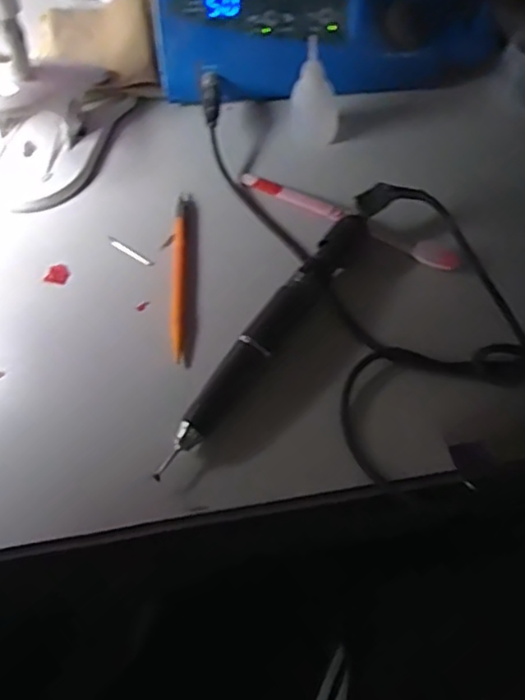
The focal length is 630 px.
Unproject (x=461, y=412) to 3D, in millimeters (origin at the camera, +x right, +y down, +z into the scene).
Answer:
(119, 37, 379)

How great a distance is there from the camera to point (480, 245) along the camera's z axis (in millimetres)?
430

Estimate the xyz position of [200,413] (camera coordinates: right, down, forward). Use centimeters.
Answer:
(-3.7, 3.8, 38.3)

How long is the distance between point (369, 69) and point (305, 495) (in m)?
0.328

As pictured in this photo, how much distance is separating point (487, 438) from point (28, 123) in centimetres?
40.7

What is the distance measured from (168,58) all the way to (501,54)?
0.259 m

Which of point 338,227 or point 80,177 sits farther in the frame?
point 80,177

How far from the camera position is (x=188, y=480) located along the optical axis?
1.244ft

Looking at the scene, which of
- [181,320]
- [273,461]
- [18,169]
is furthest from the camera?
[18,169]

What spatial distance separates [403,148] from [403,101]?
4.2 centimetres

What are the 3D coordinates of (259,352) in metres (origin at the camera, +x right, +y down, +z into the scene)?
(-0.002, 0.002, 0.391)

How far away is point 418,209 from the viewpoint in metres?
0.437

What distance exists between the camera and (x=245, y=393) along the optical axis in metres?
0.398

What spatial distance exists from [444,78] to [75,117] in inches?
11.43

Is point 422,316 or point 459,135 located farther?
point 459,135

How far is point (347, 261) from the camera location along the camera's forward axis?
0.428 meters

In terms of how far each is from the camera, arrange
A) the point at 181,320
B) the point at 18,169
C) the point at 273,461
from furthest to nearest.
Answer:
the point at 18,169 → the point at 181,320 → the point at 273,461

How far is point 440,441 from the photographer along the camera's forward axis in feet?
1.232

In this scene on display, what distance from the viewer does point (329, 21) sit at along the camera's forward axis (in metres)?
0.468

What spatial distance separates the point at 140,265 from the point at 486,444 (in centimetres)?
25.6

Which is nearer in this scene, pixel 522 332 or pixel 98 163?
pixel 522 332

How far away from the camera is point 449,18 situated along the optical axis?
0.477 m

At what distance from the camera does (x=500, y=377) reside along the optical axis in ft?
1.253
